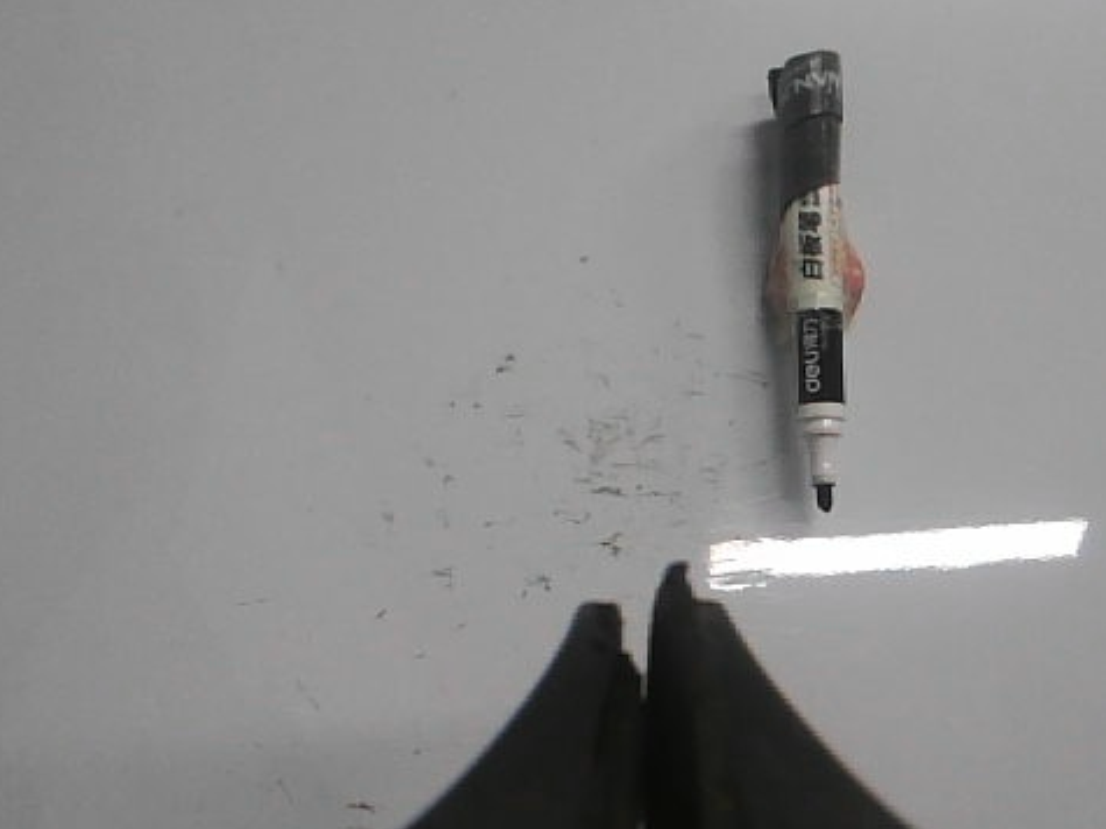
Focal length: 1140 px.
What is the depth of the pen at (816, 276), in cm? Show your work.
Actual size ~ 13.2 cm
Opposite edges: (816, 52), (816, 497)
Size in pixels = 497 - 52 = 445 px
Distance from the camera = focal length * actual size / size in pixels = 1140 * 13.2 / 445 = 33.8 cm
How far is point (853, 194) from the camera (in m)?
0.364
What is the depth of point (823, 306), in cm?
33.1
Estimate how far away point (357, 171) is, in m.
0.361
